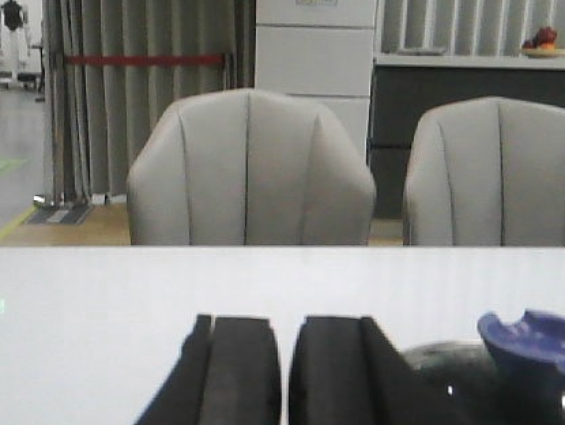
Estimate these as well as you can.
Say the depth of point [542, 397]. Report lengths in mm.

340

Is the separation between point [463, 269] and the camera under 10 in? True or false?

False.

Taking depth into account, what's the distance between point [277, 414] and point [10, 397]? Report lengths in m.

0.503

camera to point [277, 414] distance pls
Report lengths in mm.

90

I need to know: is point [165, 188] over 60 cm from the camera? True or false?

True.

